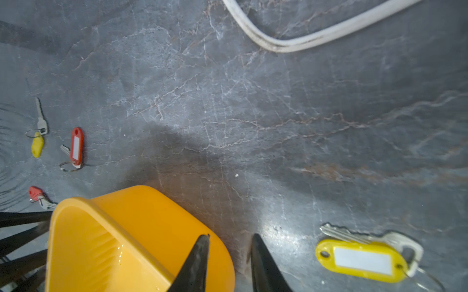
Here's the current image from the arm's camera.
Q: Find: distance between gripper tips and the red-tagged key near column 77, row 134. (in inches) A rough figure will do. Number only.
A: 10
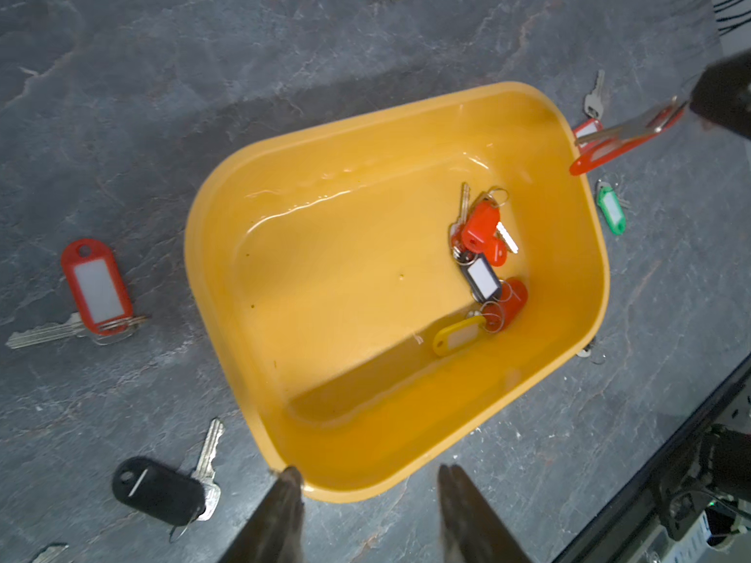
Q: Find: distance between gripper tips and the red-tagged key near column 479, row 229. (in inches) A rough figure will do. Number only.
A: 8
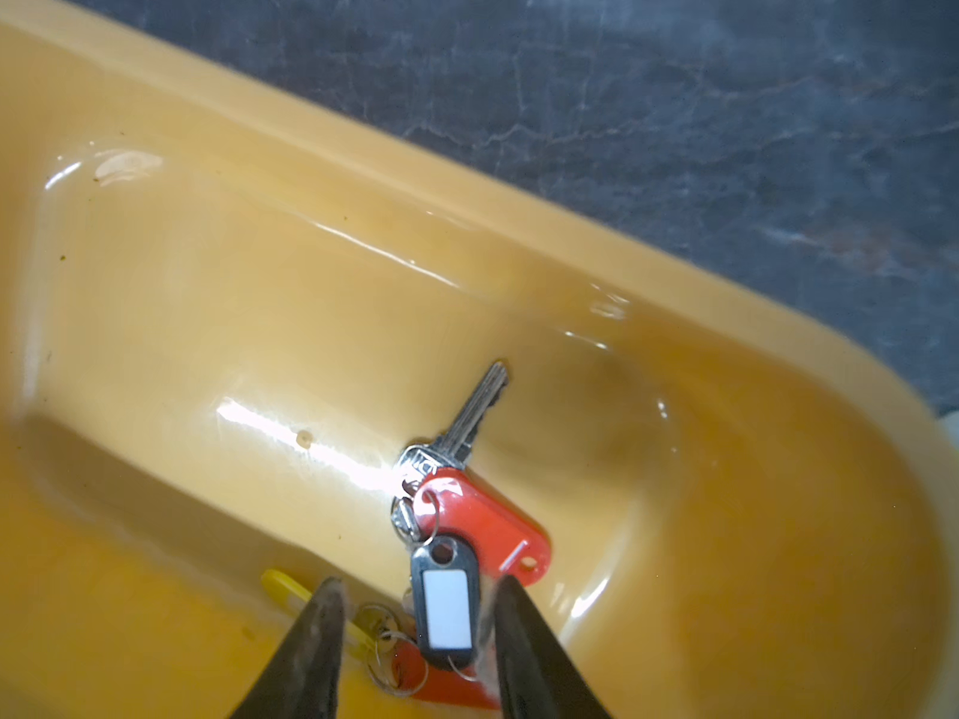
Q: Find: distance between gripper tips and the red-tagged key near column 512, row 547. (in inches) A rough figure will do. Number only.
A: 2
